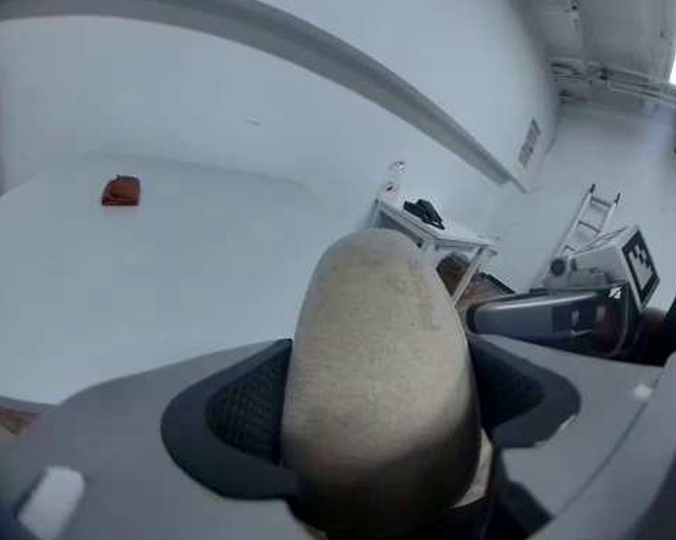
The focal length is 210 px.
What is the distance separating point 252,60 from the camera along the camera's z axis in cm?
66.1

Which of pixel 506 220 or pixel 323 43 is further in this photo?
pixel 506 220

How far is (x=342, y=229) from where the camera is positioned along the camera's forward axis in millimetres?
664

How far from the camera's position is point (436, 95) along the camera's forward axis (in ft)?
2.96

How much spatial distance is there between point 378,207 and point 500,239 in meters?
2.14

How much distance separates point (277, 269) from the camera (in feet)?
1.27

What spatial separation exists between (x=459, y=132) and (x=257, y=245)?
1575mm

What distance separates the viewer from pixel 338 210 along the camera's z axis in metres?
1.29

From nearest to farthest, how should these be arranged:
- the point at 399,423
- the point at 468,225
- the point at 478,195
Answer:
the point at 399,423 < the point at 478,195 < the point at 468,225

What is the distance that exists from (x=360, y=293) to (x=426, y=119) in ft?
5.02

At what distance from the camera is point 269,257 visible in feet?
1.35

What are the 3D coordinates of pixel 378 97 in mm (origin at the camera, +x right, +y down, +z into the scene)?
(181, -941, 945)

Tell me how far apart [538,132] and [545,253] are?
1502 millimetres

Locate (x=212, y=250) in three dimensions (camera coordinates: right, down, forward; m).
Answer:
(-0.224, -0.029, 0.371)

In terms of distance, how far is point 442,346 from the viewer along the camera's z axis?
6.9cm

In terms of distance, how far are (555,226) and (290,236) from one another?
3.02 metres

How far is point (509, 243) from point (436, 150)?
1954mm

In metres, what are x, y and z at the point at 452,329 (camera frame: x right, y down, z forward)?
(0.043, 0.024, 0.075)

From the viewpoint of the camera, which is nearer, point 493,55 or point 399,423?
point 399,423

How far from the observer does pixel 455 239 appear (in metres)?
1.06

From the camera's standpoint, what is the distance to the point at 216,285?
0.30 m

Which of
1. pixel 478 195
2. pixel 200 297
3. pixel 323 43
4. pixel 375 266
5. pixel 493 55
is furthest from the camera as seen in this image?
pixel 478 195

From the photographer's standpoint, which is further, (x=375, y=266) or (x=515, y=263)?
(x=515, y=263)
